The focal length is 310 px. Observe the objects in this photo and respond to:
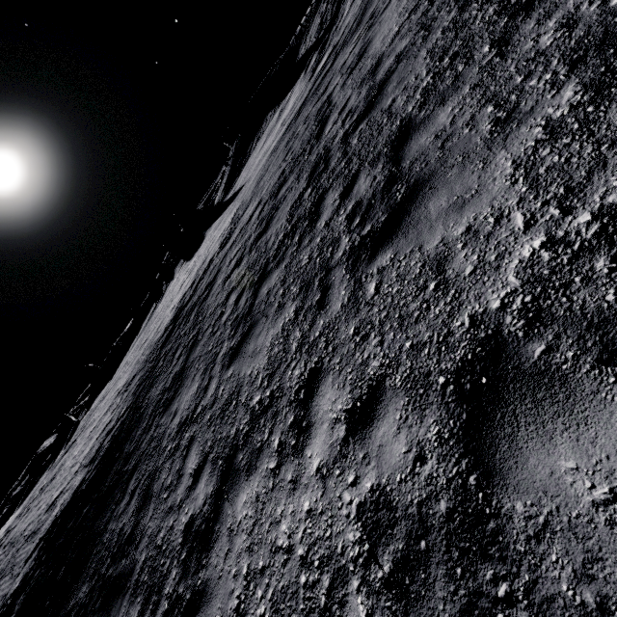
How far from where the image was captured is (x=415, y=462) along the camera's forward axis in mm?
2361

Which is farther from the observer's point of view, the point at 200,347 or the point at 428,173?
the point at 200,347

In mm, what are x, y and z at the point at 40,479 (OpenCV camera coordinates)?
(-35220, 22448, 40469)

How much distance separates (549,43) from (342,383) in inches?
164

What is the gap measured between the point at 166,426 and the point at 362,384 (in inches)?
288

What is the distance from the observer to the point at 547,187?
2.51m

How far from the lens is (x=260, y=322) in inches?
245

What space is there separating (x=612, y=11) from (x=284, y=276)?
16.9 feet

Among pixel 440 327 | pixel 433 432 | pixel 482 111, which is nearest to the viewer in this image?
pixel 433 432

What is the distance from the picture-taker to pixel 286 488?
135 inches

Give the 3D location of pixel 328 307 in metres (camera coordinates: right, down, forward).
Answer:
(0.28, -0.02, 4.40)

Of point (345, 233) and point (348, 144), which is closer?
point (345, 233)

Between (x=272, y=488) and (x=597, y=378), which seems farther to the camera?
(x=272, y=488)

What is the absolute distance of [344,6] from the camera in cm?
2080

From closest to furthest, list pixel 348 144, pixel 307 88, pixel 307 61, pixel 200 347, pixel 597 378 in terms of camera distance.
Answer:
pixel 597 378 → pixel 348 144 → pixel 200 347 → pixel 307 88 → pixel 307 61

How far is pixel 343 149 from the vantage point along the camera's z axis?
6.73 meters

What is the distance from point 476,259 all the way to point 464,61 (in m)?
3.55

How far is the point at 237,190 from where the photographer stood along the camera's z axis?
2505 cm

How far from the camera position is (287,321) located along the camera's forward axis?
17.2 ft

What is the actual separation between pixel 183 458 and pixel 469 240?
666cm

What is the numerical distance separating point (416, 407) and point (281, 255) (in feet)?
16.5

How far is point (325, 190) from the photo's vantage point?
6.53 m

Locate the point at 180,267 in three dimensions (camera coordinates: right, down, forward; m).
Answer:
(-16.15, -5.18, 39.00)
